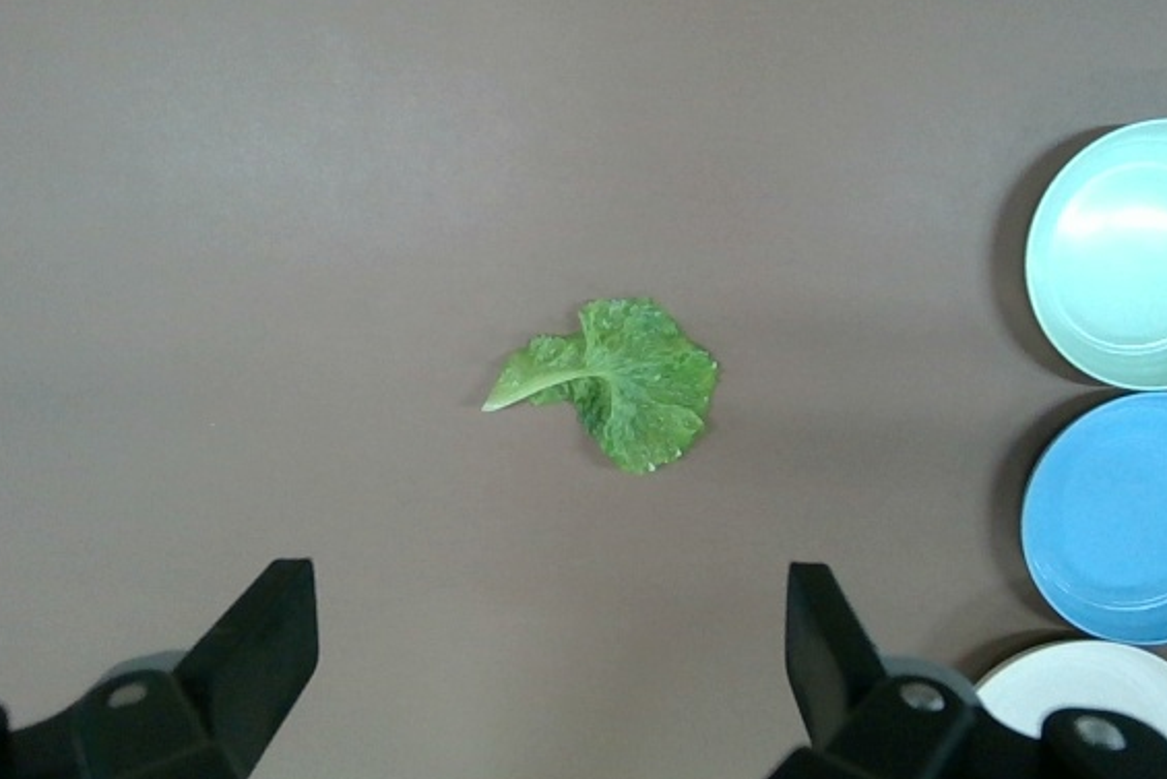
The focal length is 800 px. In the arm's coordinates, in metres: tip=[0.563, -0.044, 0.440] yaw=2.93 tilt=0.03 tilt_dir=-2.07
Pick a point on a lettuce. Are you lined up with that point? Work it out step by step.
Lettuce: at (614, 408)
Going straight down, the gripper lands at: (584, 354)
Gap right in the image ~ 0.022 m
Gap up in the image ~ -0.039 m
Image right, in the arm's axes = (cos(yaw), sin(yaw)) = (cos(2.93), sin(2.93)) = (-0.978, 0.210)
Image up, in the arm's axes = (-sin(yaw), cos(yaw)) = (-0.210, -0.978)
Move = gap right * image right + gap up * image up = 0.022 * (-0.978, 0.210) + (-0.039) * (-0.210, -0.978) = (-0.013, 0.043) m
Goal = tip + move = (0.563, -0.044) + (-0.013, 0.043) = (0.550, -0.001) m
Distance to move = sqrt((-0.013)**2 + 0.043**2) = 0.045 m
Lined up (within 0.02 m)? 0.045 >= 0.02, so no
